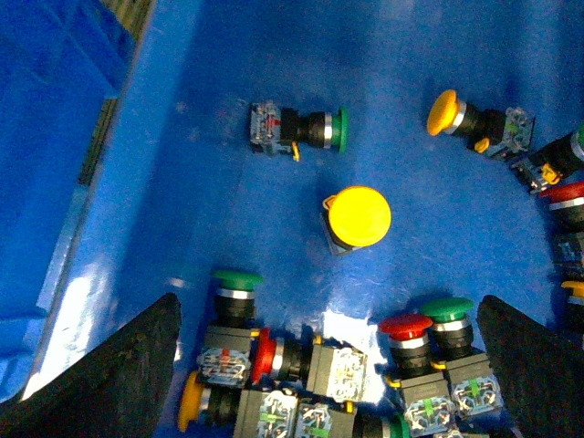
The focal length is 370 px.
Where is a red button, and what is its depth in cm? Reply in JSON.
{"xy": [405, 325], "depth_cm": 23.8}
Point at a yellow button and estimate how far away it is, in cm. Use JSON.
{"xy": [359, 217], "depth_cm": 20.9}
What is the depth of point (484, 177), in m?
0.29
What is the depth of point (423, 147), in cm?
29.2
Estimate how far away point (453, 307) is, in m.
0.24
